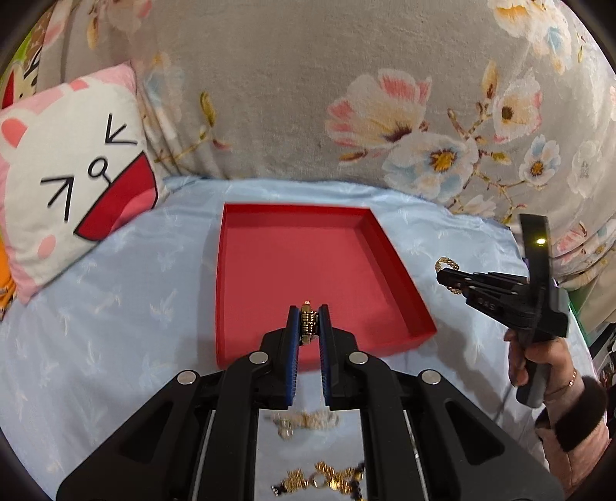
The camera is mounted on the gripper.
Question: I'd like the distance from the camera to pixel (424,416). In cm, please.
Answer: Looks like 4.7 centimetres.

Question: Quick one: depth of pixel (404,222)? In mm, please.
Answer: The depth is 439 millimetres.

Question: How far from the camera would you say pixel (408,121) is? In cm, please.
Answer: Depth: 36.6 centimetres.

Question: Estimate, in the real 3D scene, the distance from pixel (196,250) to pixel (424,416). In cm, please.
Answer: 34.2 centimetres

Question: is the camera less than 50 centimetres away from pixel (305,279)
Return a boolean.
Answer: True

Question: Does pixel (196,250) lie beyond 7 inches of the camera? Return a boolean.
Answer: True

